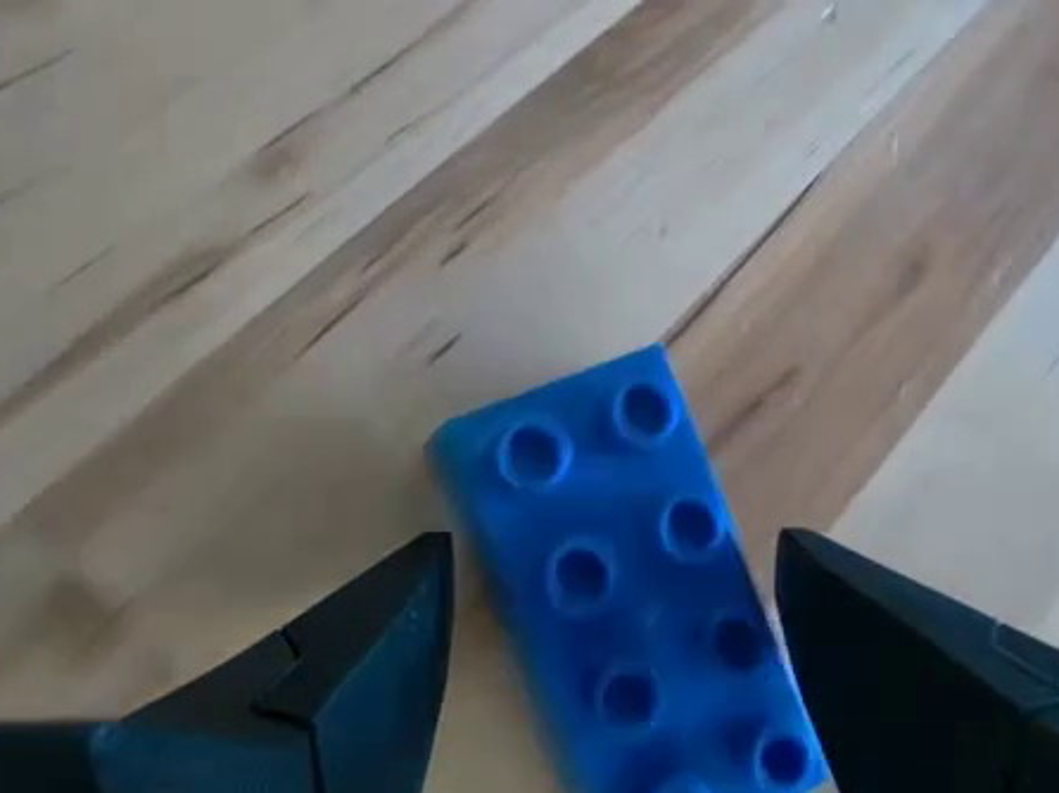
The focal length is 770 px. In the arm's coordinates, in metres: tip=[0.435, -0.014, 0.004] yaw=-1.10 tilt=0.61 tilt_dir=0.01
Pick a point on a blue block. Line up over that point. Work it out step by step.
Blue block: pixel (575, 471)
Where the gripper would land: (625, 561)
Error right in the picture ≈ -0.010 m
Error up in the picture ≈ 0.012 m
Picture right, in the arm's axes = (cos(yaw), sin(yaw)) = (cos(-1.10), sin(-1.10)) = (0.454, -0.891)
Picture up, in the arm's axes = (-sin(yaw), cos(yaw)) = (0.891, 0.454)
Move = error right * picture right + error up * picture up = -0.010 * (0.454, -0.891) + 0.012 * (0.891, 0.454) = (0.006, 0.014) m
New position = tip + move = (0.435, -0.014) + (0.006, 0.014) = (0.441, 0.000) m
Length of the move = sqrt(0.006^2 + 0.014^2) = 0.015 m
Lined up before the move (within 0.02 m)? 0.015 < 0.02, so yes
